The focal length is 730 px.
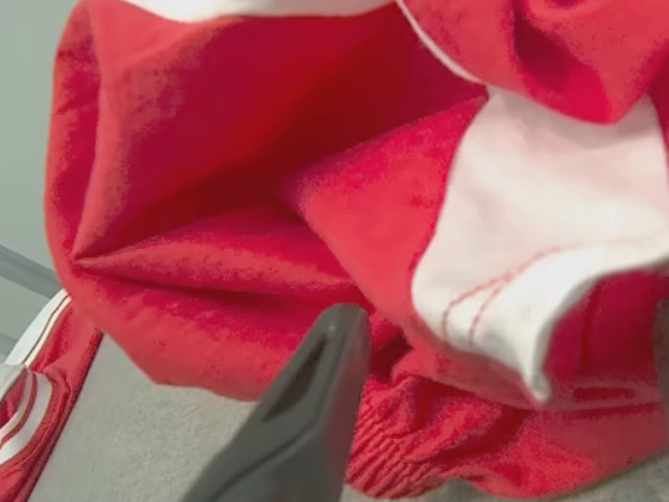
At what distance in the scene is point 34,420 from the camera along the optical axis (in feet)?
1.586

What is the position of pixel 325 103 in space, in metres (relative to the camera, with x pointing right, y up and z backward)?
(-0.001, 0.031, -0.160)

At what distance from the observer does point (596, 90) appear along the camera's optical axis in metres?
0.115

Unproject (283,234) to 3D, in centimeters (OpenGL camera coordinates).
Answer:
(-1.1, 0.3, -17.1)

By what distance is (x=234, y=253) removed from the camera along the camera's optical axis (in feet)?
0.556

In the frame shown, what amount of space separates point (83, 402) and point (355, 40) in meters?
0.385

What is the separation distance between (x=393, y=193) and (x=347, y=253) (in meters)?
0.015

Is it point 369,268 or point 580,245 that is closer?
point 580,245

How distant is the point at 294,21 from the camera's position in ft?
0.487

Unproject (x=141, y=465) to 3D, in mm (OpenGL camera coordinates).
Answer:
(-81, -93, -334)

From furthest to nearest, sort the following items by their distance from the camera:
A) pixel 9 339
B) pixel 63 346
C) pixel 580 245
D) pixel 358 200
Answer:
pixel 9 339 → pixel 63 346 → pixel 358 200 → pixel 580 245

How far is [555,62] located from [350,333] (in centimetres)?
5.8

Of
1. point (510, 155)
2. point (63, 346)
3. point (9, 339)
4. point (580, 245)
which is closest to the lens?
point (580, 245)

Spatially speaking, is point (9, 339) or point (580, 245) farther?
point (9, 339)

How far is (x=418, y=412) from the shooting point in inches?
5.79

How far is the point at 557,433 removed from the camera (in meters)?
0.133

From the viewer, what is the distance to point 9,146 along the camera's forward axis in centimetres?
99.1

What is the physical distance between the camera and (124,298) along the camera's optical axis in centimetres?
18.2

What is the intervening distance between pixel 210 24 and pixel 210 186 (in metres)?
0.038

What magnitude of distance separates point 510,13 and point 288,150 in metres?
0.065

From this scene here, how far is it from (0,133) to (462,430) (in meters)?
0.953

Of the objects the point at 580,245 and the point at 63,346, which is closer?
the point at 580,245

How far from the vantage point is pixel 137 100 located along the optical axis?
163 mm
